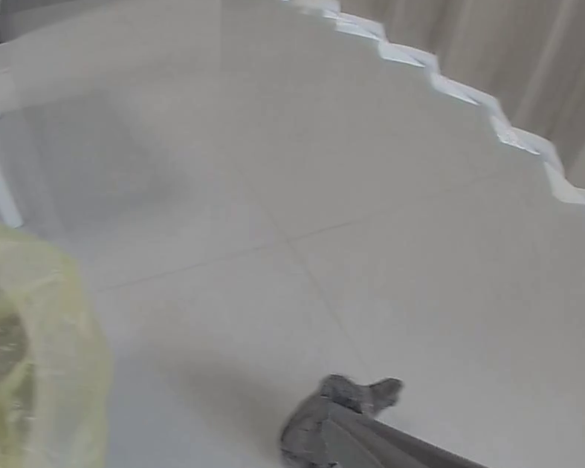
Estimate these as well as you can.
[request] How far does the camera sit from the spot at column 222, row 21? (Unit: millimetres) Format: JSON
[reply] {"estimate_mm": 1181}
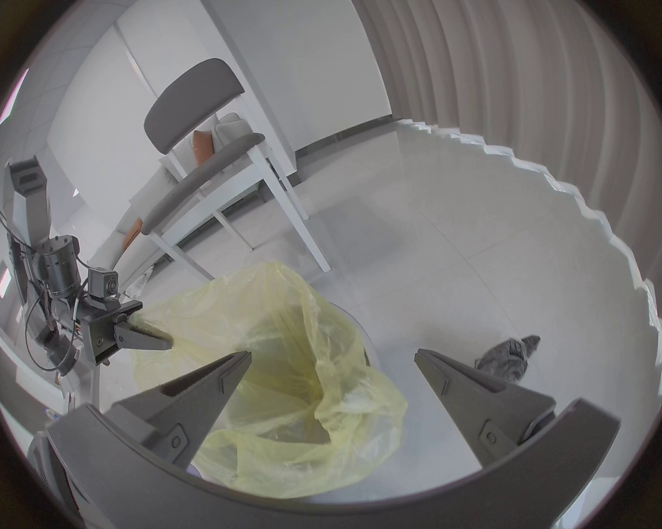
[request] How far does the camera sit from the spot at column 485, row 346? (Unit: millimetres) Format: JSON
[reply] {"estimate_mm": 292}
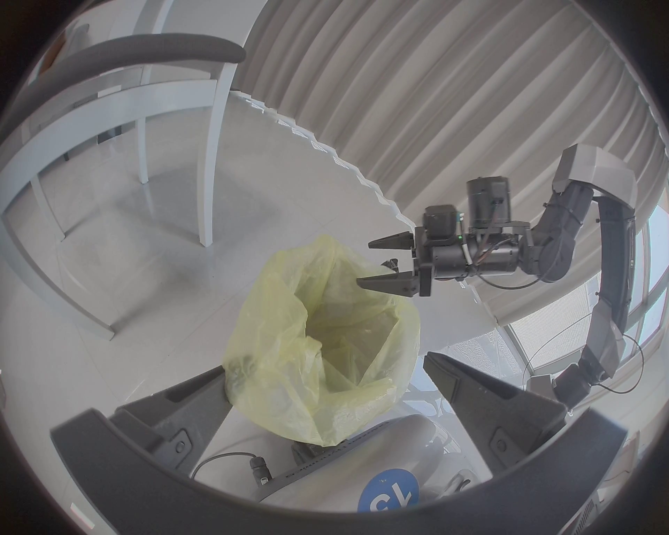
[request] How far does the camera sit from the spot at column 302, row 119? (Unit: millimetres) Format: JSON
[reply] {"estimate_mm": 1131}
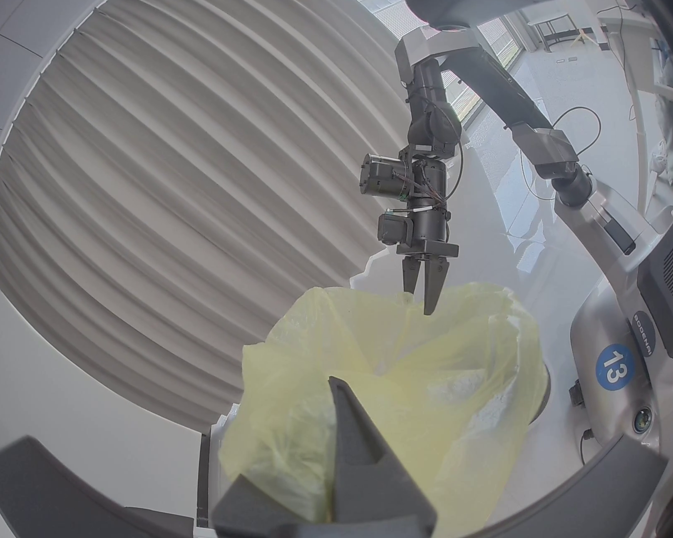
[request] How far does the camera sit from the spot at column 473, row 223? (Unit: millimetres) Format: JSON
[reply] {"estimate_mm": 1079}
